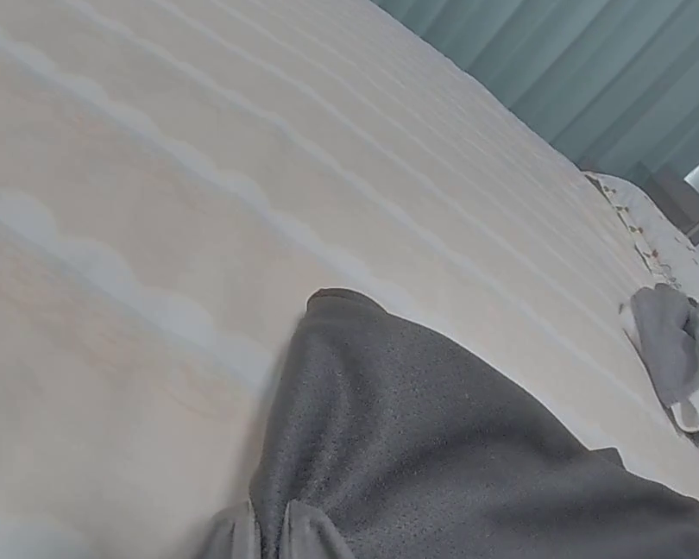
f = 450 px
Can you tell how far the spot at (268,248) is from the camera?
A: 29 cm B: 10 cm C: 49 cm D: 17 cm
D

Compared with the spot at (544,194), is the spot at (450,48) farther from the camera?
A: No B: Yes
B

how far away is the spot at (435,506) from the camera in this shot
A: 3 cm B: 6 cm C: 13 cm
C

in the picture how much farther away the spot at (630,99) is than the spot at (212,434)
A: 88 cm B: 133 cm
B

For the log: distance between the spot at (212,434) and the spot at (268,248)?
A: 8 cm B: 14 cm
A

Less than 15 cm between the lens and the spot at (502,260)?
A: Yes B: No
B

